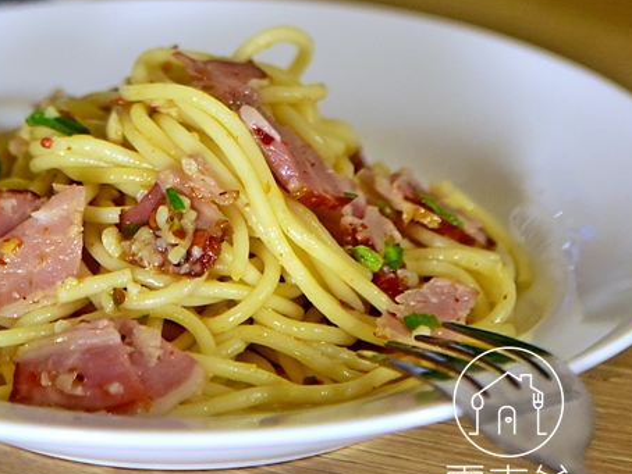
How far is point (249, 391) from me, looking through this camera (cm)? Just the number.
47.5
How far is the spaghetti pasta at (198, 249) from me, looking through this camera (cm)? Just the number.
49.5
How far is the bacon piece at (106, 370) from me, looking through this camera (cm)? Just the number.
46.4
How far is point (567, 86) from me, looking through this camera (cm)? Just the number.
54.1
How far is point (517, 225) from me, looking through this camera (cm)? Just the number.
52.1
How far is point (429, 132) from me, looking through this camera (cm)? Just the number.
55.3
